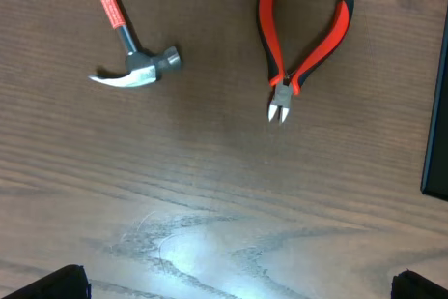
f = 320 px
Would the small hammer near (145, 66) be on the left or right hand side of a person facing the camera head-on? Answer: Right
From the camera's view, which of the two is not the leftmost: the pliers near (286, 82) or the small hammer near (145, 66)? Answer: The pliers
